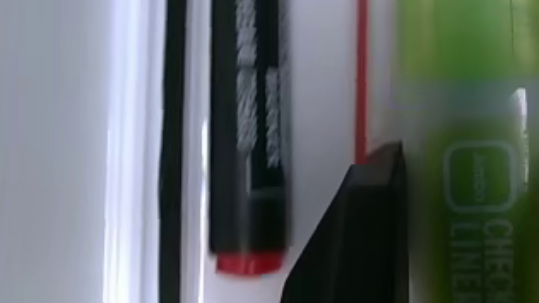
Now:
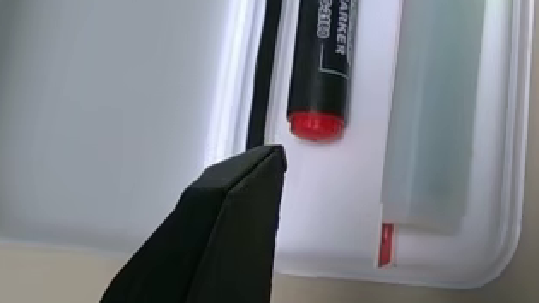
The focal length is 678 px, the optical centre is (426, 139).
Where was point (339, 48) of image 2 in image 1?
[271, 158]
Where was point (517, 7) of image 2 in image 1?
hidden
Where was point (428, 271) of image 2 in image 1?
out of view
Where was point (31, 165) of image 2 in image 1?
out of view
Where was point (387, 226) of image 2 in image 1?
out of view
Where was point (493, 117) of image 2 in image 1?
hidden
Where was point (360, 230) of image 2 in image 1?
out of view
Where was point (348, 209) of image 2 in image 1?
out of view
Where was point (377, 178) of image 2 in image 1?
out of view
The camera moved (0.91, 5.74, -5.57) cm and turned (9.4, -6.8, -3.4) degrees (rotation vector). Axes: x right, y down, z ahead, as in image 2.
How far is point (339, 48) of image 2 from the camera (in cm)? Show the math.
In image 1: (271, 158)
Lens distortion: small
With the camera's turn undone = (271, 158) rotated by (-9.4, 6.8, 3.4) degrees = (348, 262)
Disparity in y = 262 - 48 = 214 px
Pixels from centre = 262 - 139 = 123 px
Depth = (focal length * move down - pixels from centre * move ahead) / disparity = (678 * 5.74 - 123 * (-5.57)) / 214 = (3891.72 - (-685.11)) / 214 = 4576.83 / 214 = 21.4 cm
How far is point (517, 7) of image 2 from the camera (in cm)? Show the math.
In image 1: hidden, so can't triangulate
Depth by eye ≈ 21.2 cm
